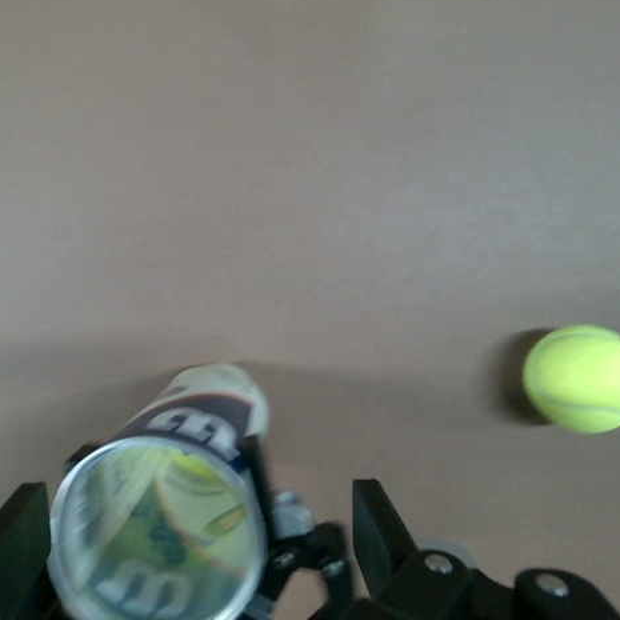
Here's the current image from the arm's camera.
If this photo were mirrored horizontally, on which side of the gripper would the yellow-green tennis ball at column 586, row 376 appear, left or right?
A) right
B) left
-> B
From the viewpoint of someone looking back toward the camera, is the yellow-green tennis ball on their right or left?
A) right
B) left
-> B
